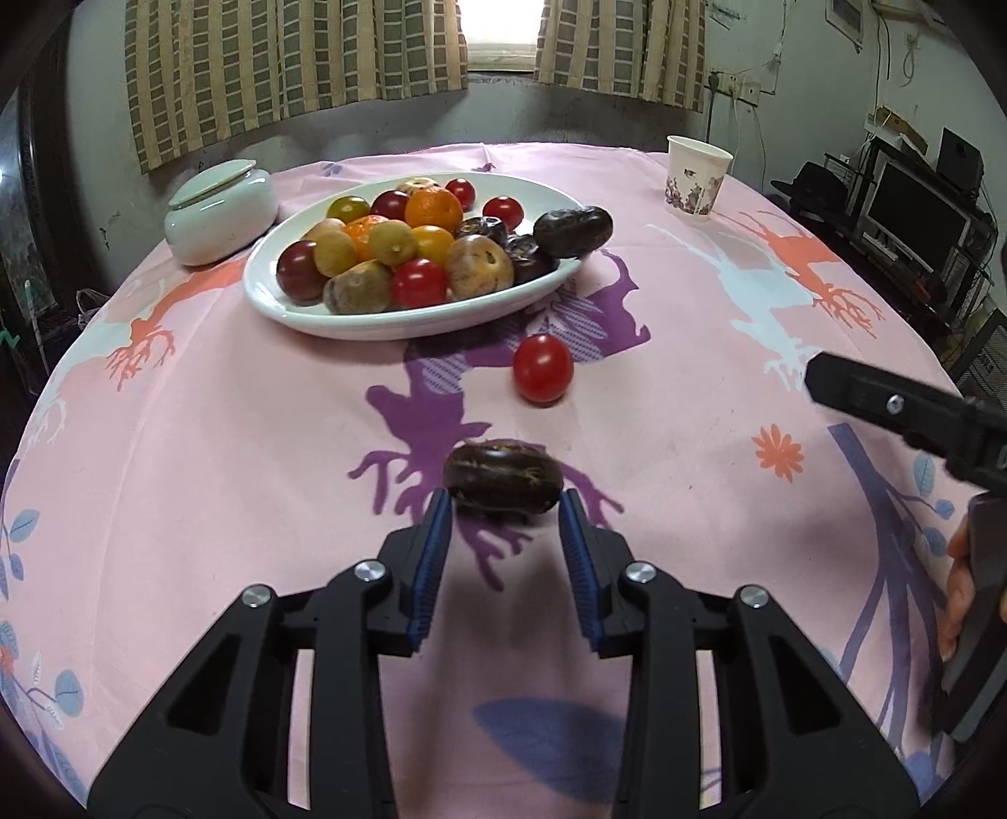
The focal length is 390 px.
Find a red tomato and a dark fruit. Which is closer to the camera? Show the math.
Red tomato: at (543, 362), depth ≈ 16.7 cm
Dark fruit: at (491, 476), depth ≈ 11.7 cm
Comparison: 11.7 < 16.7
Answer: dark fruit
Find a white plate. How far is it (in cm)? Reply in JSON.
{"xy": [536, 197], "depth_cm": 30.3}
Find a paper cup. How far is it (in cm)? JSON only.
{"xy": [697, 166], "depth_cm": 29.5}
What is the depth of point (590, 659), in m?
0.107
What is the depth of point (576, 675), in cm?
10.3
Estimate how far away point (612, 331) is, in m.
0.216
